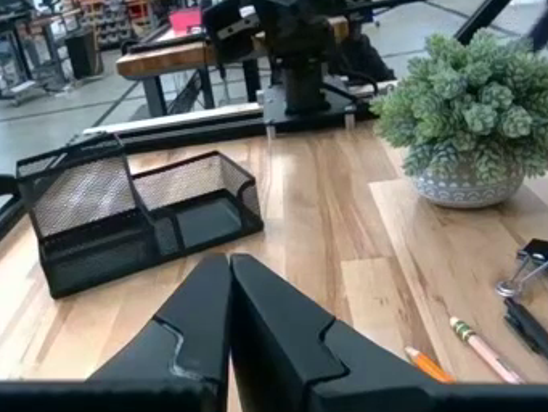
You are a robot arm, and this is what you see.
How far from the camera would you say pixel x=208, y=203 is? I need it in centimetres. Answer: approx. 55.5 centimetres
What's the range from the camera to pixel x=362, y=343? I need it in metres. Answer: approx. 0.071 metres
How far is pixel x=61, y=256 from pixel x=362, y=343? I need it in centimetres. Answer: approx. 42.4 centimetres
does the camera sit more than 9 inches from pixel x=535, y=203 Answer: yes
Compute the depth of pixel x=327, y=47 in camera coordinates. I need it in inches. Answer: approx. 27.7 inches
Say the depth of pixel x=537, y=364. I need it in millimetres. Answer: approx. 322 millimetres
